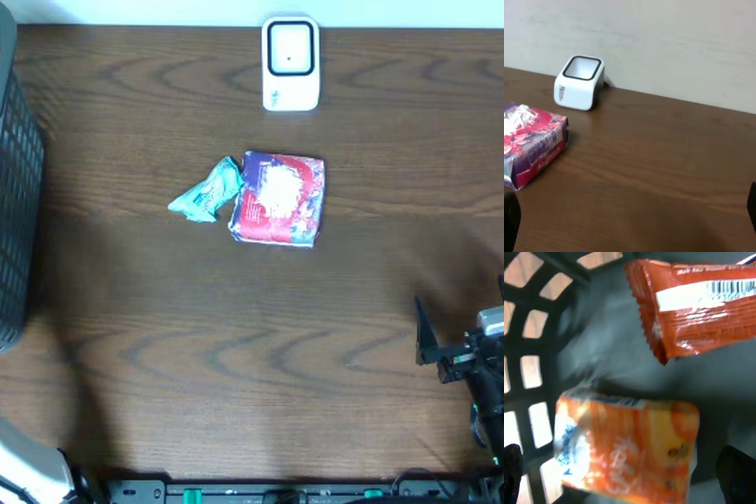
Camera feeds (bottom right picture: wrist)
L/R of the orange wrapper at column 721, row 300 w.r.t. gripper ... right
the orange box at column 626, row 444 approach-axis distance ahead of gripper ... 1cm
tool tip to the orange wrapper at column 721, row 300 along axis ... 2cm
